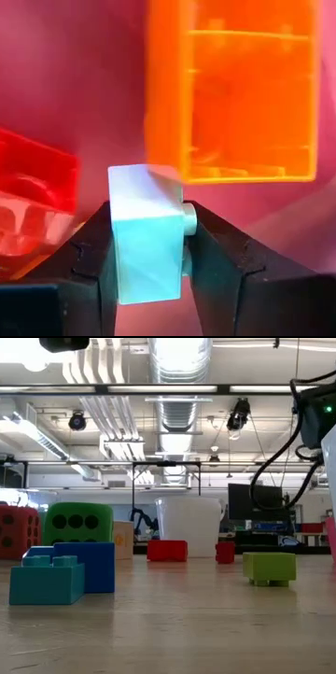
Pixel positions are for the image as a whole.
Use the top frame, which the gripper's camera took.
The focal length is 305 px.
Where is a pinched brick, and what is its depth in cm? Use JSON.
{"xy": [146, 232], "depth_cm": 8.5}
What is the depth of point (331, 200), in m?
0.163
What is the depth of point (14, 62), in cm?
10.6
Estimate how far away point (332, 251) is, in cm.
16.4
